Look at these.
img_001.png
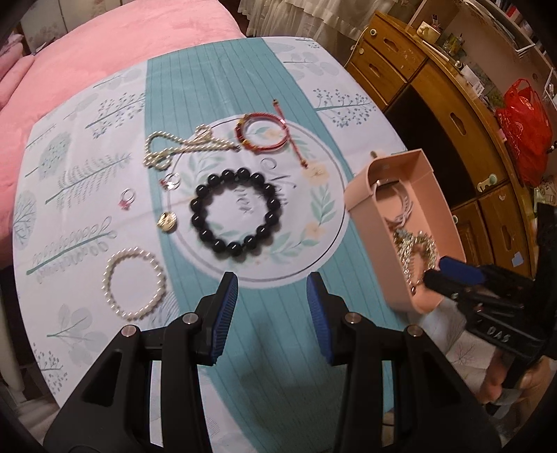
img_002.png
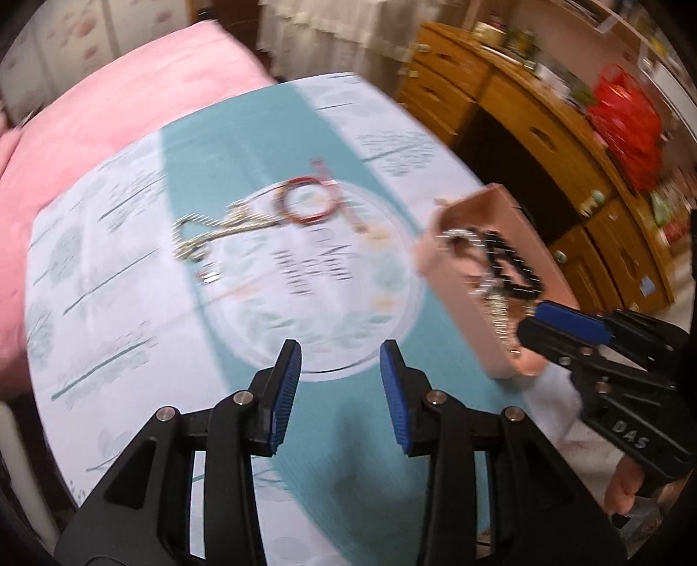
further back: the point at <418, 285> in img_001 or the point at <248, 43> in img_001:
the point at <248, 43> in img_001
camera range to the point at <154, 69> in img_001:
26.0 centimeters
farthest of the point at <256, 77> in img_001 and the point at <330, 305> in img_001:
the point at <256, 77> in img_001
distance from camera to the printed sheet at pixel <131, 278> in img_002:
21.3 centimeters
